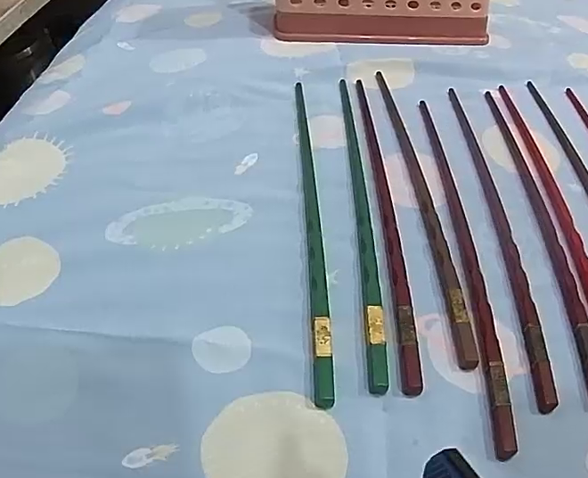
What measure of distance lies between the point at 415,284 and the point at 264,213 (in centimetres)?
8.6

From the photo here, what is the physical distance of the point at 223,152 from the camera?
31.9 centimetres

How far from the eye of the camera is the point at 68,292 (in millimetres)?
244

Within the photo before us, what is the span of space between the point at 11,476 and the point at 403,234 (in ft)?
0.68

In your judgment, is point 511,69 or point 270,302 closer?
point 270,302

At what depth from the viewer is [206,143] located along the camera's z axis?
0.33 m

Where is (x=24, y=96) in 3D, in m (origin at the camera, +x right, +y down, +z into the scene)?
(-0.210, -0.119, 0.390)

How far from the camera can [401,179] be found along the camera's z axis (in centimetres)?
30.0

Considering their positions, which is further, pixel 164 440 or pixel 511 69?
pixel 511 69

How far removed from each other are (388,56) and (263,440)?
1.034 feet

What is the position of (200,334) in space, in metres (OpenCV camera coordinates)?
(-0.040, 0.041, 0.228)

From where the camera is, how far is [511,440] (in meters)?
0.19

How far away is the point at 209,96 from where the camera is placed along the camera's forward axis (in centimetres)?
36.6

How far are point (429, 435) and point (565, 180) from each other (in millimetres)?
191

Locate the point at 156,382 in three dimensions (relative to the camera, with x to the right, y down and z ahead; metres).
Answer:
(-0.055, 0.058, 0.211)

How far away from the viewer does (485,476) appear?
181 mm

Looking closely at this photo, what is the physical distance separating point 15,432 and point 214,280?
112 mm

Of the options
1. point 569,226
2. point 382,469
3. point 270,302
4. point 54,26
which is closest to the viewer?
point 382,469

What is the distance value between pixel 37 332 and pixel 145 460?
8.6cm

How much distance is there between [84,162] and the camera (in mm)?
319

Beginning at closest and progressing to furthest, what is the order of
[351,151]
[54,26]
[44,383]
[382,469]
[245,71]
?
[382,469] → [44,383] → [351,151] → [245,71] → [54,26]

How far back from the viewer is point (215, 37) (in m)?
0.44

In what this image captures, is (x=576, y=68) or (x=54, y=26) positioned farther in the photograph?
(x=54, y=26)
